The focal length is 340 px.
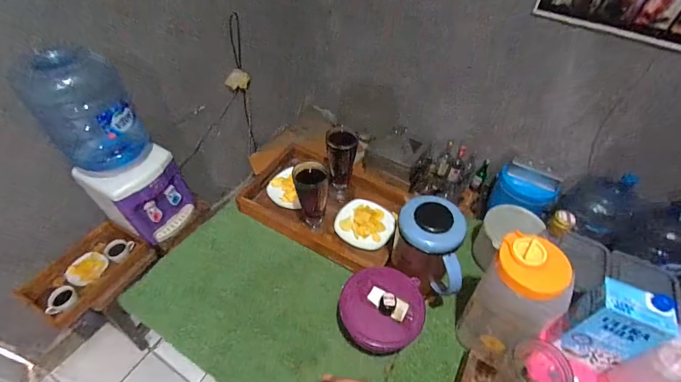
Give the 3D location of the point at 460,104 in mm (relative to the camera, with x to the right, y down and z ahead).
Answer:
(669, -480, 1868)

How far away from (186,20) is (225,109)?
50.7 centimetres

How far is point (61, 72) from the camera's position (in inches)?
40.84

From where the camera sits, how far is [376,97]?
7.262 ft

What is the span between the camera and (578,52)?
1445 mm

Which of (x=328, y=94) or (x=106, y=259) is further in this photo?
(x=328, y=94)

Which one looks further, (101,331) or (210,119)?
(210,119)

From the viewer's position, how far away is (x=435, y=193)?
1.94 meters

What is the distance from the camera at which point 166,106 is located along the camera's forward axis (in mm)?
1724

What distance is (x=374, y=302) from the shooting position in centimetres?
60.3

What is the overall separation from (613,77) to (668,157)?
0.43 metres

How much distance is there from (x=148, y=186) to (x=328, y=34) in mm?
1508

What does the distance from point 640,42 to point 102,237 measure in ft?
7.76

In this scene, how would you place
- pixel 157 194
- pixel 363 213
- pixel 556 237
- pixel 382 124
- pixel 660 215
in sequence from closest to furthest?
pixel 556 237, pixel 363 213, pixel 157 194, pixel 660 215, pixel 382 124

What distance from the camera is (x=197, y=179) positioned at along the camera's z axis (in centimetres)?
200.1

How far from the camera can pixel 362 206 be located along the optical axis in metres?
0.86

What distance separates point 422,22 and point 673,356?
70.52 inches

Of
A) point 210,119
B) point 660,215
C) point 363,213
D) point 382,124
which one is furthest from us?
point 382,124

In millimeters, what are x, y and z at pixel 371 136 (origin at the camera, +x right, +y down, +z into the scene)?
(210, -373, 2285)

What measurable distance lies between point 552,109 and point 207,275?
1.71 meters

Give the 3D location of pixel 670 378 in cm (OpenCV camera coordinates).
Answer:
(49.2, 28.0, 50.0)

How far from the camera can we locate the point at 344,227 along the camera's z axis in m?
0.82
